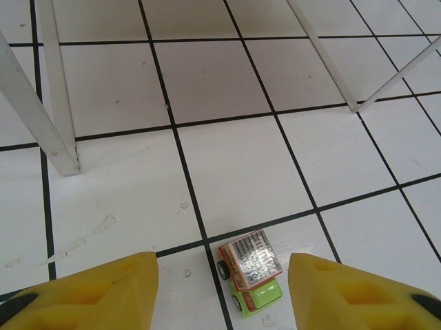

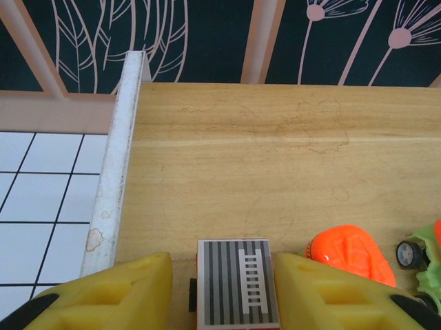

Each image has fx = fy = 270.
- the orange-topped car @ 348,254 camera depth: 0.10 m
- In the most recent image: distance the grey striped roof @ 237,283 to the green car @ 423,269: 0.09 m
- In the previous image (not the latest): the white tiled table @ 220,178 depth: 0.22 m
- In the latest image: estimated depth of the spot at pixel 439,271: 0.12 m
